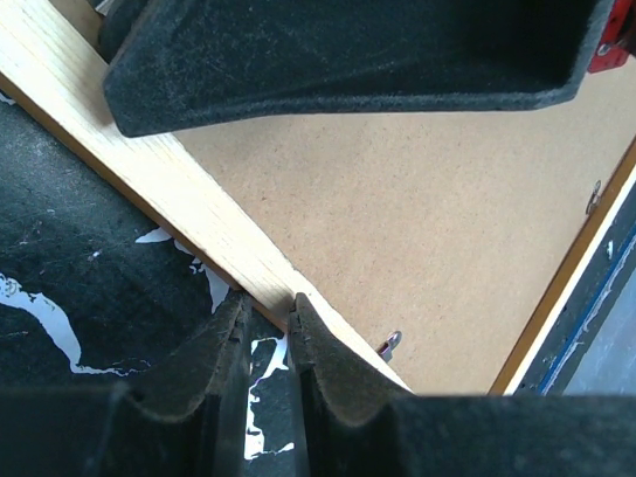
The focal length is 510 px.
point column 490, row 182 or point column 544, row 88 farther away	Point column 490, row 182
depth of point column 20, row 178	105 mm
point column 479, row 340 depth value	278 mm
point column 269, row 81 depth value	88 mm
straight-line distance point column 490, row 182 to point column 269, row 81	168 mm
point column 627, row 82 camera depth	318 mm
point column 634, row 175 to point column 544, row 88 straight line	329 mm
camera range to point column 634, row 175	363 mm
